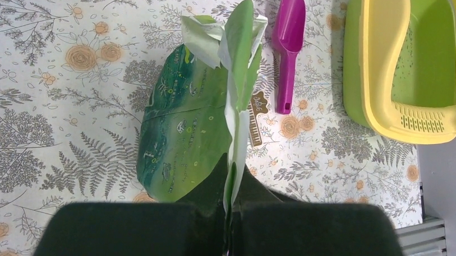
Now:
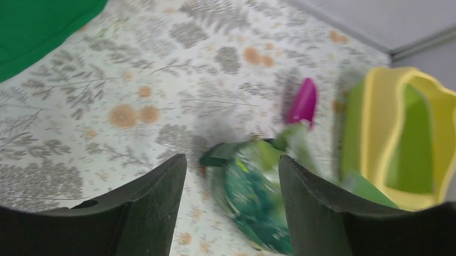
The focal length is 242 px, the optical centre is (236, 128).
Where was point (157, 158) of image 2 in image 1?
[129, 97]
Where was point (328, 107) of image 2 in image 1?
[324, 24]
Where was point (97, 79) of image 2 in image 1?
[44, 19]
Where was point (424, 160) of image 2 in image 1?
[445, 70]
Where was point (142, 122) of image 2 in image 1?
[104, 61]
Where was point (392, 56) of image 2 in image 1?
out of view
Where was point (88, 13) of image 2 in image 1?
out of view
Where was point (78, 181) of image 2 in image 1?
[47, 129]
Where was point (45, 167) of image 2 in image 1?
[8, 117]
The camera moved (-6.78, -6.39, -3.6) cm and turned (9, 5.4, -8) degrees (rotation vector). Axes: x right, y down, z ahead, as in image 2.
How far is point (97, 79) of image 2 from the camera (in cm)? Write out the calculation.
Same point in image 1: (44, 19)
Lens distortion: small
Corrected for the turn = (44, 19) rotated by (-9, -5.4, 8) degrees = (34, 29)
Shift in x = 34 − 97 = -63 px
Pixels from centre = 34 − 236 = -202 px
Depth = (focal length × move right − pixels from centre × move ahead) / shift = (242 × (-6.78) − (-202) × (-3.6)) / (-63) = (-1640.76 − 727.2) / (-63) = -2367.96 / (-63) = 37.6 cm
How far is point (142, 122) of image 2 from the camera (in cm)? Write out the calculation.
Same point in image 1: (104, 61)
Lens distortion: small
Corrected for the turn = (104, 61) rotated by (-9, -5.4, 8) degrees = (87, 78)
Shift in x = 87 − 142 = -55 px
Pixels from centre = 87 − 236 = -149 px
Depth = (focal length × move right − pixels from centre × move ahead) / shift = (242 × (-6.78) − (-149) × (-3.6)) / (-55) = (-1640.76 − 536.4) / (-55) = -2177.16 / (-55) = 39.6 cm
